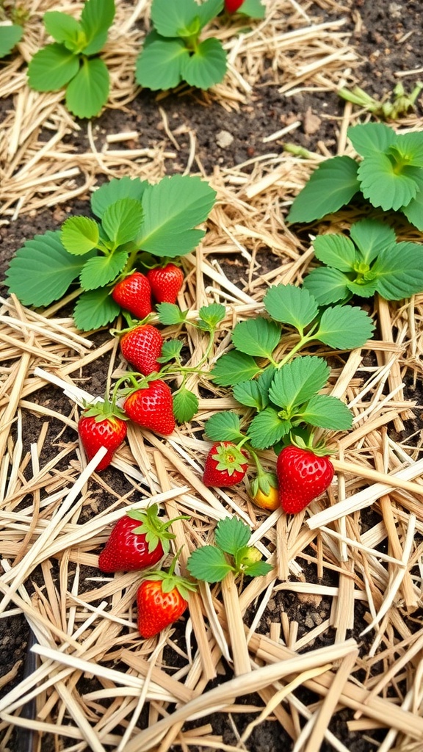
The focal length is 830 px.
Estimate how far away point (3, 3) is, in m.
0.59
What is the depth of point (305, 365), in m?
0.42
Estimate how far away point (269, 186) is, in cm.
51.7
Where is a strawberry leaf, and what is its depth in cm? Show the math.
Pixel: (42, 270)
Opposite edges: (15, 294), (65, 250)
Span in pixels = √((65 − 15)² + (294 − 250)²) = 67 px
True span ≈ 3.9 cm
Depth = focal length × true span / span in pixels = 830 × 3.9 / 67 = 48.3 cm
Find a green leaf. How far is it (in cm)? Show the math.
Pixel: (175, 215)
Opposite edges: (153, 255), (195, 177)
Span in pixels = √((195 − 153)² + (255 − 177)²) = 89 px
True span ≈ 5.1 cm
Depth = focal length × true span / span in pixels = 830 × 5.1 / 89 = 47.6 cm
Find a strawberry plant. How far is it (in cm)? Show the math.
Pixel: (110, 244)
Opposite edges: (18, 298), (209, 186)
Span in pixels = √((209 − 18)² + (298 − 186)²) = 221 px
True span ≈ 12.6 cm
Depth = focal length × true span / span in pixels = 830 × 12.6 / 221 = 47.3 cm
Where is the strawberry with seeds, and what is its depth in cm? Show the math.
Pixel: (137, 540)
Opposite edges: (99, 568), (185, 515)
Span in pixels = √((185 − 99)² + (568 − 515)²) = 101 px
True span ≈ 4.7 cm
Depth = focal length × true span / span in pixels = 830 × 4.7 / 101 = 38.6 cm
